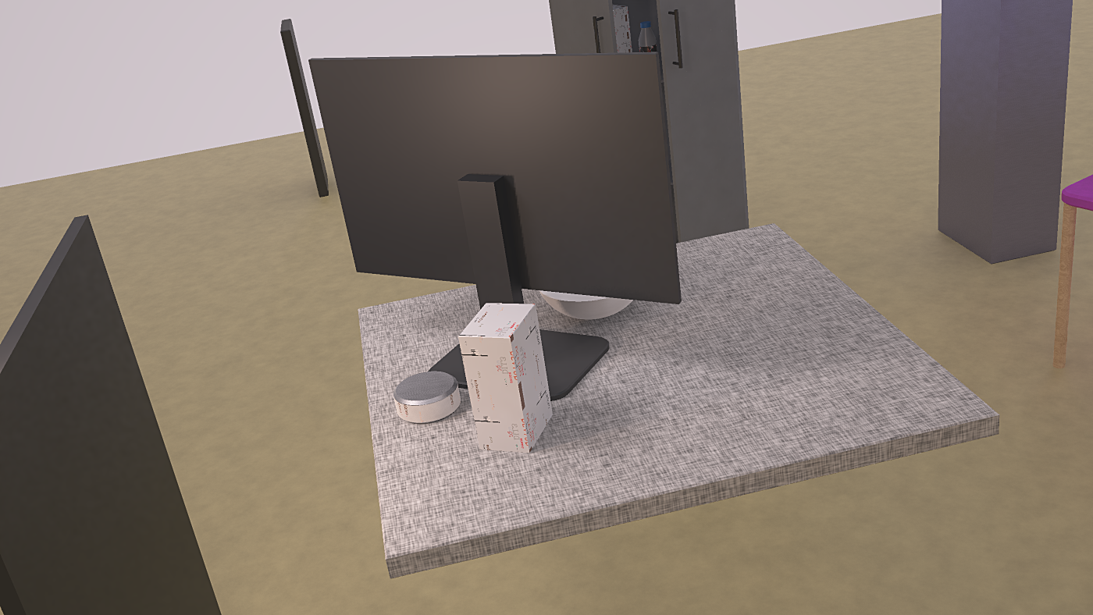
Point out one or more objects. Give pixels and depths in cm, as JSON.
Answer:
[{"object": "box", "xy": [506, 376], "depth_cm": 128.8}, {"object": "can", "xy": [427, 397], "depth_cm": 141.5}]

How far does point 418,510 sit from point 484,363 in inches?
7.26

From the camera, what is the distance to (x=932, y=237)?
351.9cm

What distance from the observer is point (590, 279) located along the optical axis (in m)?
1.414

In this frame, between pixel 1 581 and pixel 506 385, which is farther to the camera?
pixel 506 385

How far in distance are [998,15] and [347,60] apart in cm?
218.7

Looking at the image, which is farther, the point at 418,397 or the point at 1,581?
the point at 418,397

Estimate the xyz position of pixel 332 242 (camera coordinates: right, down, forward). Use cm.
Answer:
(-82.3, -25.0, 423.3)

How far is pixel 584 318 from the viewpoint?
5.288 feet

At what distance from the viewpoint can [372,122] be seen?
147.2 centimetres

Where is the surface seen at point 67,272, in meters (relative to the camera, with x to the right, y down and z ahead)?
(-0.647, -0.047, 1.490)

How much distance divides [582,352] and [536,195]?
0.813 feet

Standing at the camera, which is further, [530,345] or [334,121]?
[334,121]

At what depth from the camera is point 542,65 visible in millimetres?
1310

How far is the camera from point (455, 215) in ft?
4.834

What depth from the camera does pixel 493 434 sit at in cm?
133.3

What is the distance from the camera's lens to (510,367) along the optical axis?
1280mm

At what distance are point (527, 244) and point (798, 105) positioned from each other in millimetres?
3863
